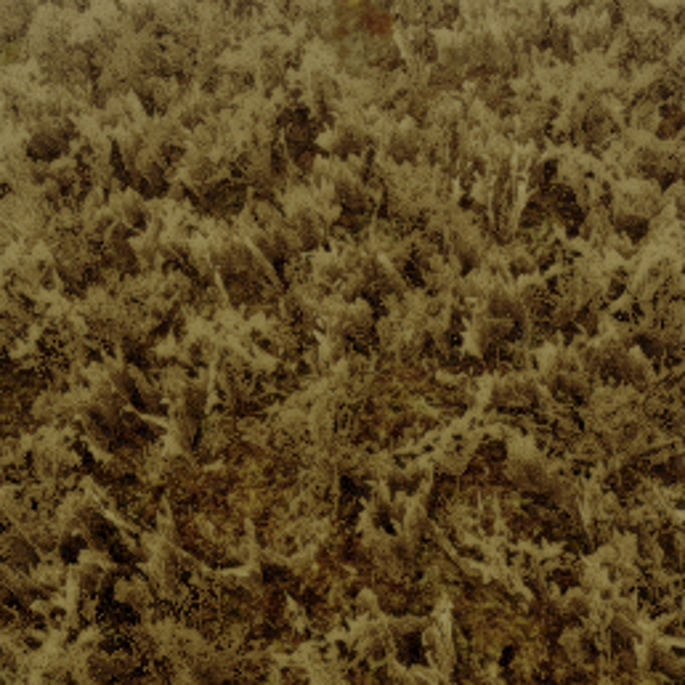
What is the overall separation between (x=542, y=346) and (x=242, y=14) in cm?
308

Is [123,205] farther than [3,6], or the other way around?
[3,6]

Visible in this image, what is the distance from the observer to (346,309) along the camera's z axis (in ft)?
14.1

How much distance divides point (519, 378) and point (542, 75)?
176 cm

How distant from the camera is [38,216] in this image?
486cm

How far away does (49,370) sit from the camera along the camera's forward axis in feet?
15.1

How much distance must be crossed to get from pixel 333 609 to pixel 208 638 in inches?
20.3

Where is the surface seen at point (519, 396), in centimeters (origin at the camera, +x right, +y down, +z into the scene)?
(71, 19, 406)

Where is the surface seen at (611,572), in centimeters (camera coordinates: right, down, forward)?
(91, 77, 363)

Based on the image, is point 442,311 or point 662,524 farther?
point 442,311

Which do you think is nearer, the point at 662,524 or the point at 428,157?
the point at 662,524

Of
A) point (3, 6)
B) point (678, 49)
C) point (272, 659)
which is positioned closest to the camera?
point (272, 659)

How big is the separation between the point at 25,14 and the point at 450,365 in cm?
415

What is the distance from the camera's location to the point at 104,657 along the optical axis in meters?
3.58

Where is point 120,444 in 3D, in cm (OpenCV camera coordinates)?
(-111, 50, 430)

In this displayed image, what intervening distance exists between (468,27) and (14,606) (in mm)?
4049

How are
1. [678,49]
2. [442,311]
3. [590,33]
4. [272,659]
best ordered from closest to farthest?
[272,659]
[442,311]
[678,49]
[590,33]

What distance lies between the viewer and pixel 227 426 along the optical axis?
14.1ft

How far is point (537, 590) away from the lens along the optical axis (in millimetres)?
3762

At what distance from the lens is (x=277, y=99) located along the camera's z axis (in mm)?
4729

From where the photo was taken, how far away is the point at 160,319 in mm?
4642

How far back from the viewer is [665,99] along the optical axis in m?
5.06

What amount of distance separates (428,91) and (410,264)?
1409mm
